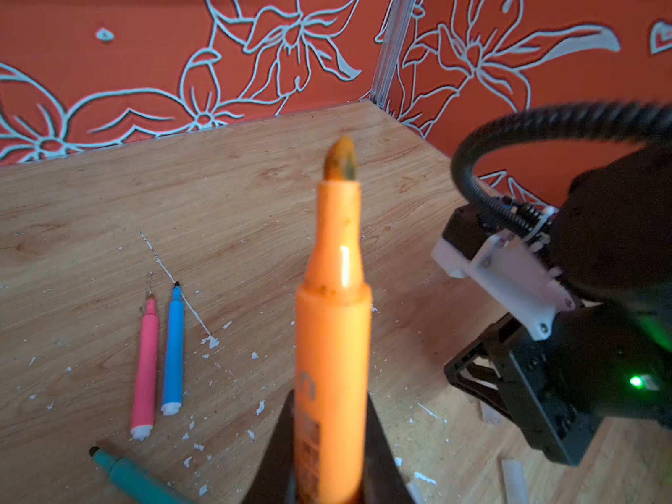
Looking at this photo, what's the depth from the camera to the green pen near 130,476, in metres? Approx. 0.201 metres.
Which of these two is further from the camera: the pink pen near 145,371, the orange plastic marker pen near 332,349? The pink pen.
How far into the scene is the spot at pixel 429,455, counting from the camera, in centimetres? Approx. 26.1 centimetres.
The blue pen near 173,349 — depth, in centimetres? Approx. 25.7 centimetres.
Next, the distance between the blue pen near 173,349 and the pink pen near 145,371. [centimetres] Approx. 2.6 centimetres.
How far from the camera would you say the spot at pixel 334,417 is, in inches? Approx. 2.1 inches.
